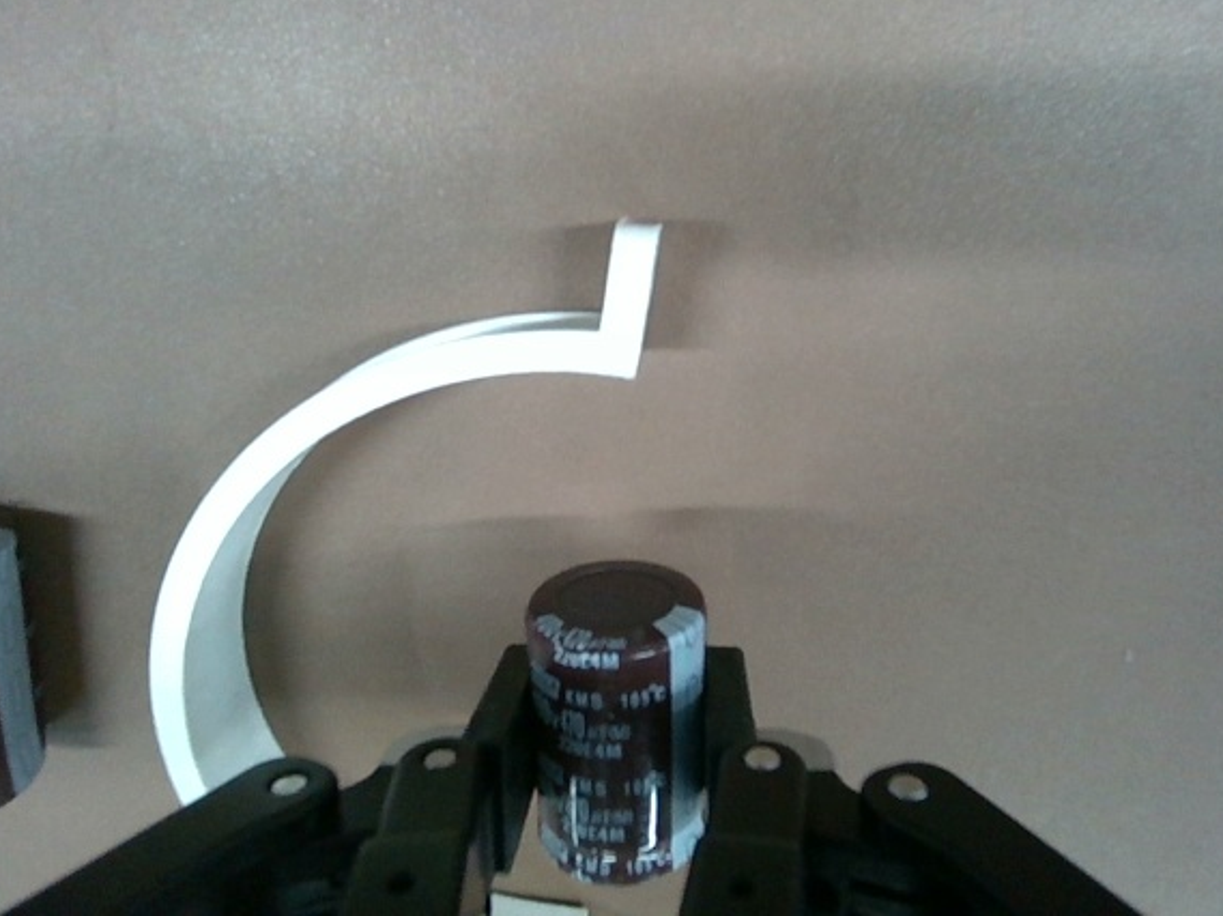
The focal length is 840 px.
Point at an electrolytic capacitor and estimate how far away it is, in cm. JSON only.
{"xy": [611, 712], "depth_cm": 12.5}
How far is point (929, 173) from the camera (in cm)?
15.5
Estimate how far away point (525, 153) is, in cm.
15.3
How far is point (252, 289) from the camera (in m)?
0.160
